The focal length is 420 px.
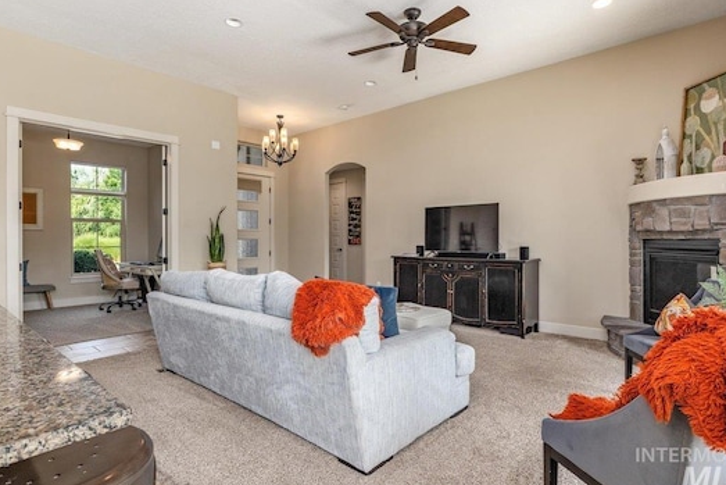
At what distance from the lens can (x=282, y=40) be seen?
13.5 feet

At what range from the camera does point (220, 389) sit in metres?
2.91

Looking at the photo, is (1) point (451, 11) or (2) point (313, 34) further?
(2) point (313, 34)

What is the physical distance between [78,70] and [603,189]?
570 cm

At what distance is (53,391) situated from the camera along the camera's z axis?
0.74 metres

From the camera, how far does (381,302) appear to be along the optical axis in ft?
8.01

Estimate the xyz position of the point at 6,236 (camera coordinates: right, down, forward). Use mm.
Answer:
(-3375, -54, 3973)

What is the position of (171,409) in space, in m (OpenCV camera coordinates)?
(-1.26, 1.10, 2.79)

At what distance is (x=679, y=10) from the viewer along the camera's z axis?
363cm

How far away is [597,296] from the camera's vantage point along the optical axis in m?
4.55

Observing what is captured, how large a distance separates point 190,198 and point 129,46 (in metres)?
1.81

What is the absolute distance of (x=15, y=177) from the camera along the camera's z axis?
13.3 ft

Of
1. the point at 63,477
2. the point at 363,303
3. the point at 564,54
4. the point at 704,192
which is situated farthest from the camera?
the point at 564,54

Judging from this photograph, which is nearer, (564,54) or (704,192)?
(704,192)

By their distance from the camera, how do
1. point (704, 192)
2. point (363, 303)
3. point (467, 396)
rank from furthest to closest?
1. point (704, 192)
2. point (467, 396)
3. point (363, 303)

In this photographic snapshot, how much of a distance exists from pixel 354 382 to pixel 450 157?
4384mm

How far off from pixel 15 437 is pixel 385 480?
5.75 feet

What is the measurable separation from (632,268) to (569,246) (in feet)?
2.18

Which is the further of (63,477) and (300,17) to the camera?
(300,17)

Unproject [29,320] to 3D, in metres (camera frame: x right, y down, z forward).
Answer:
(-4.56, 1.06, 5.77)

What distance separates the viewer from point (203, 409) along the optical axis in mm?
2779

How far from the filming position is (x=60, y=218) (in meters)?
7.12

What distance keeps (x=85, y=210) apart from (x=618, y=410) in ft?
27.8
